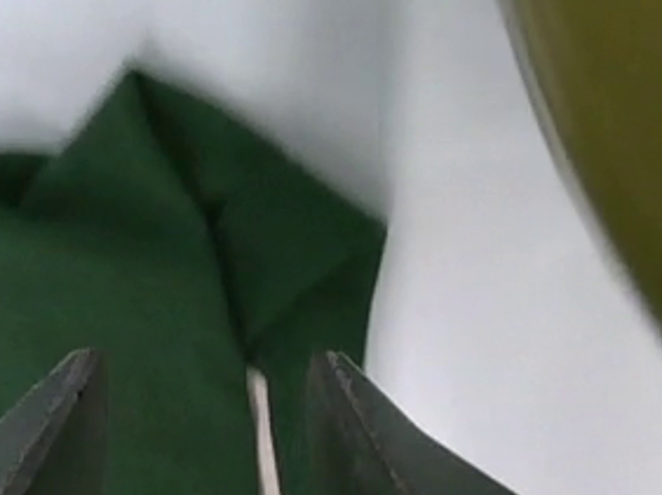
> What's the z-distance of the point at column 550, row 425 from the camera?
222 millimetres
> What is the distance between the camera and the point at column 576, row 270?
227 millimetres
> Need depth of the point at column 43, row 472 from the camera.
92 millimetres
> What distance is the point at column 301, row 69 from the camera at?
230 millimetres
